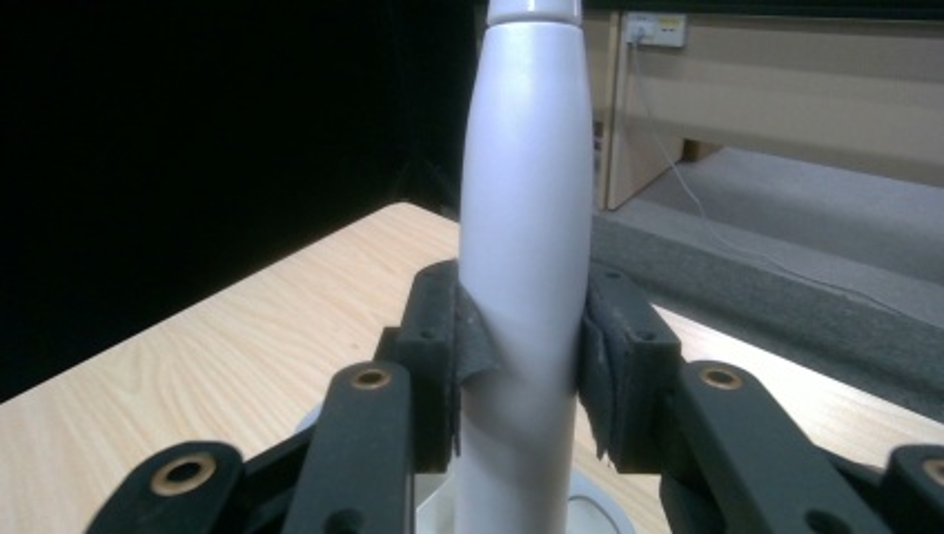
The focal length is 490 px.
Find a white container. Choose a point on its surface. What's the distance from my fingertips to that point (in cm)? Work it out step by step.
Where the fingertips would meet: pixel (509, 294), depth ≈ 11.2 cm
White container: pixel (528, 139), depth ≈ 8.2 cm
Ahead = object depth - fingertip depth = 8.2 - 11.2 = -3.0 cm
Right of the fingertips ≈ 0.1 cm
Down from the fingertips ≈ -2.8 cm
Distance = √(ahead² + right² + down²) = √((-3.0)² + 0.1² + (-2.8)²) = 4.1 cm
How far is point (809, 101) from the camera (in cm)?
113.7
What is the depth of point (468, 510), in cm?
10.1
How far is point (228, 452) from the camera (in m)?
0.06
